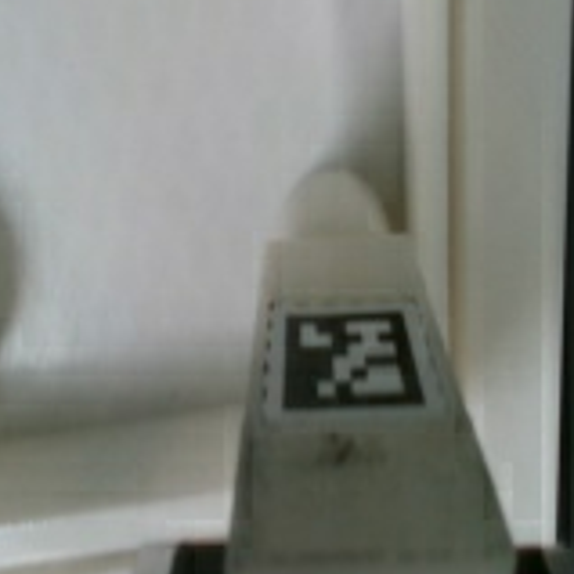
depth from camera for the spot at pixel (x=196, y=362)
16 centimeters
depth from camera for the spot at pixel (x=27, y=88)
15 centimeters
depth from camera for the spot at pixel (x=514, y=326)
12 centimeters
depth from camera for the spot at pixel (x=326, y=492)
7 centimeters
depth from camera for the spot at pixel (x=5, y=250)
16 centimeters
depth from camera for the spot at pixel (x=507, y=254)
12 centimeters
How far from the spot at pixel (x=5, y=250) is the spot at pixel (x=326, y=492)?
12 centimeters
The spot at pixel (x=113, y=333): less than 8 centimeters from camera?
No
